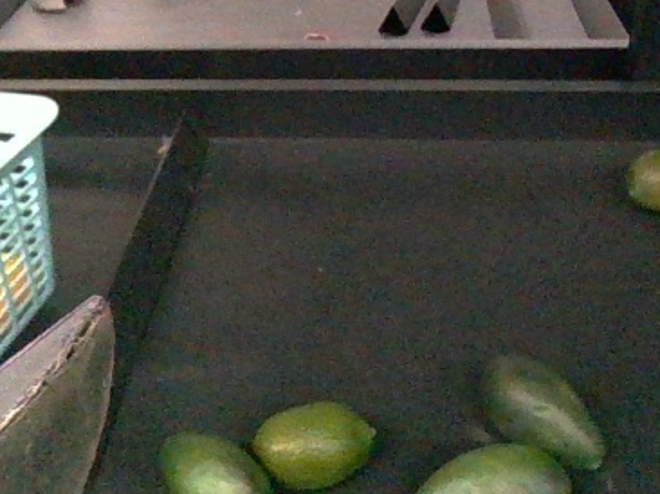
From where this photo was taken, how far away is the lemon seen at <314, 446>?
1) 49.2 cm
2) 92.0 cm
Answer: 1)
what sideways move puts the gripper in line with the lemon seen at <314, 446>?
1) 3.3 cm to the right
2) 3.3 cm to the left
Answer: 2)
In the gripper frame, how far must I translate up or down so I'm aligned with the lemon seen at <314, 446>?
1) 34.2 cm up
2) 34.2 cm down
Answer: 2)
